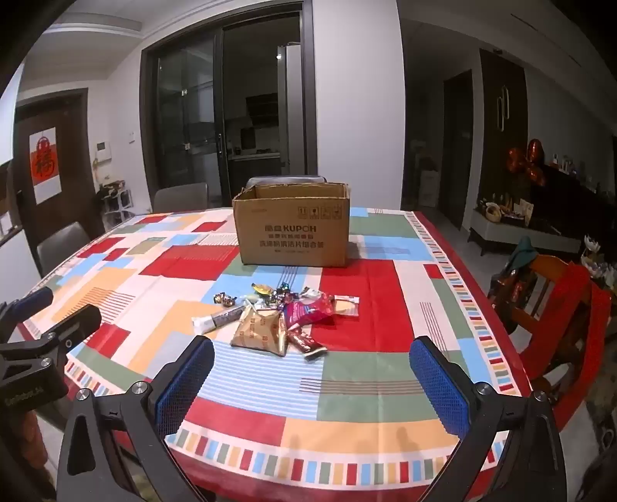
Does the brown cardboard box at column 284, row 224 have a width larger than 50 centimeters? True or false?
false

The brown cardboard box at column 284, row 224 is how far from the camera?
45.7 centimeters

